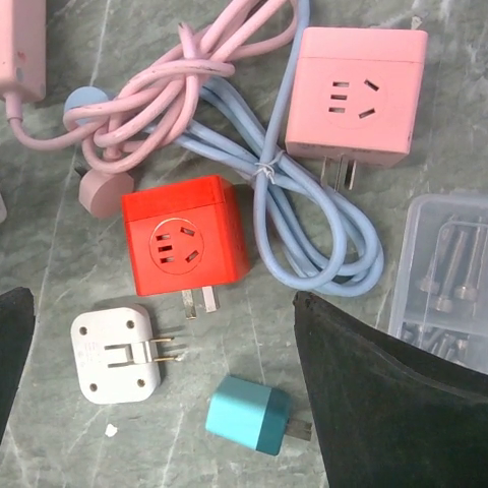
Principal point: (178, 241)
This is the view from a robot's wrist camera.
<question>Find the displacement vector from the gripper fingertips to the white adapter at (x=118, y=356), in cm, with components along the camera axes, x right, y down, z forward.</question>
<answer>-3.6, 6.0, 15.2</answer>
